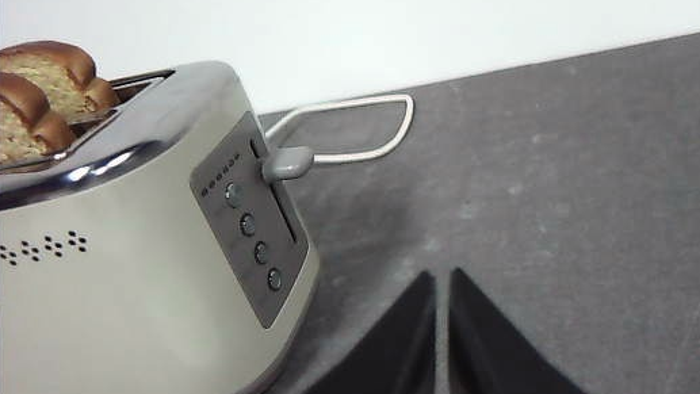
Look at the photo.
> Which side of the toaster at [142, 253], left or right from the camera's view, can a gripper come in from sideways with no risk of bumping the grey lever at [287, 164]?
Left
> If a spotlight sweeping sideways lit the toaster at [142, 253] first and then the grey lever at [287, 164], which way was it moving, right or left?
Right
